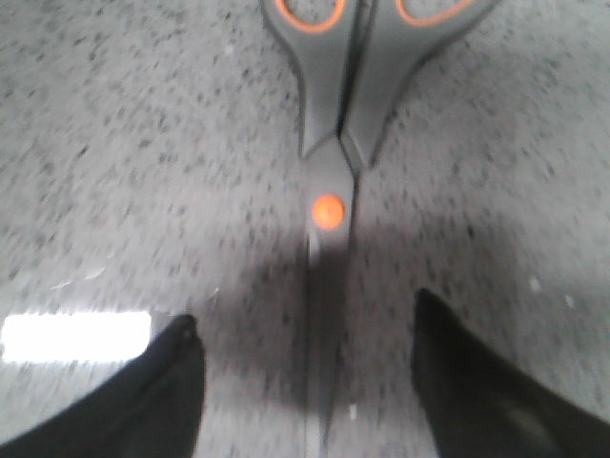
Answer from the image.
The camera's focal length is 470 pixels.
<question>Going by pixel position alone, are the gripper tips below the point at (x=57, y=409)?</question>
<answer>No.</answer>
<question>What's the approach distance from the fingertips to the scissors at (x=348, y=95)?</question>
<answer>Roughly 2.2 in.</answer>
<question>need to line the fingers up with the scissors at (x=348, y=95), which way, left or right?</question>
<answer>Right.</answer>
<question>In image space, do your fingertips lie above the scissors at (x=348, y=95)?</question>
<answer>No.</answer>
